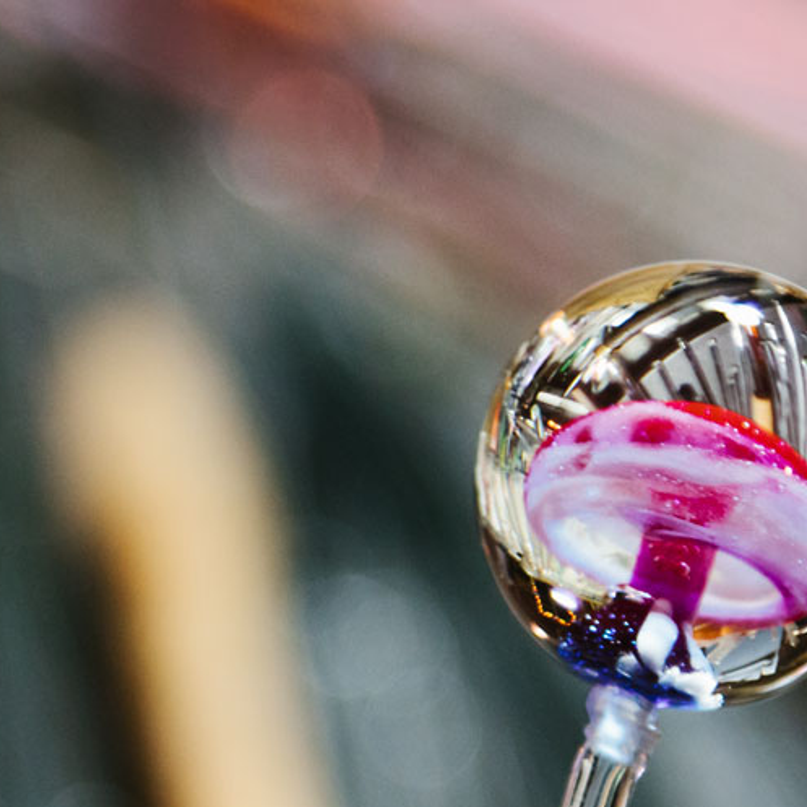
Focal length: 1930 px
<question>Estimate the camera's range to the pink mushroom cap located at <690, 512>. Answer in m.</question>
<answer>0.124 m.</answer>
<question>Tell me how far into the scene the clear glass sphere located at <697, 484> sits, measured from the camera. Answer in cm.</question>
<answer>It's 12.4 cm away.</answer>
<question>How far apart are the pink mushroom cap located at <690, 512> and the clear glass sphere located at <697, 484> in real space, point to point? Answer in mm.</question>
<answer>I'd say 2 mm.</answer>
